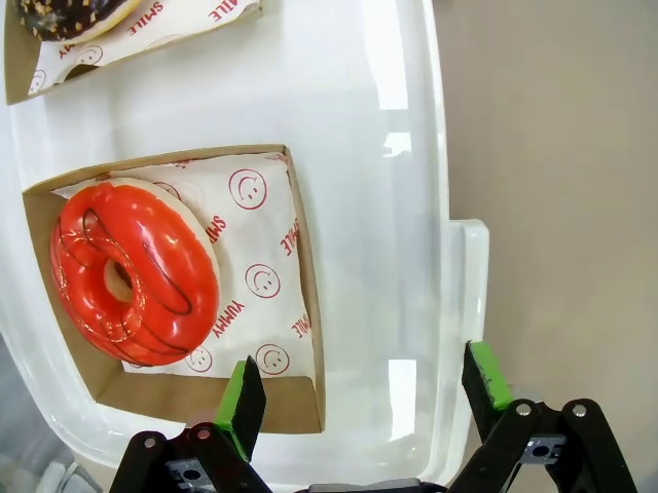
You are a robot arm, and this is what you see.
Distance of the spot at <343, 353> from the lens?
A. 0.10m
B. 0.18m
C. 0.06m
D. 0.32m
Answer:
B
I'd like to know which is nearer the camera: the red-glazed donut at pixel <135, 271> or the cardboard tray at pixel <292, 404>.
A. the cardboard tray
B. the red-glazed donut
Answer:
B
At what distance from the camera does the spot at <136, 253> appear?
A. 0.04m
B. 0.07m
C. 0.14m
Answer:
C
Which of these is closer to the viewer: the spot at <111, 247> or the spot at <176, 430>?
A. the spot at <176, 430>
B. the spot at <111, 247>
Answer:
B
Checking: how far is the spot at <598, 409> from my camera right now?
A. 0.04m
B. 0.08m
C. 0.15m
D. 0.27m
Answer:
B
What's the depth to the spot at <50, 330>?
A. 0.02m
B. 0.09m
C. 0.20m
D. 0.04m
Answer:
C
